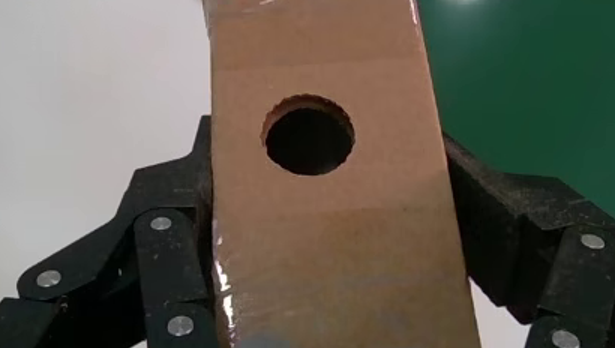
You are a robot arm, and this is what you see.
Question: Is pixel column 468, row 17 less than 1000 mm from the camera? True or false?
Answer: true

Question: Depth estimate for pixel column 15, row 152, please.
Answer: 67.2 cm

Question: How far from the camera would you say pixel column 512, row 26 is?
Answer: 71.4 cm

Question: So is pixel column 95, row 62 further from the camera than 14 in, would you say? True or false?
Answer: true

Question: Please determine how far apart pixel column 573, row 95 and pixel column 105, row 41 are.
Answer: 51.9 cm

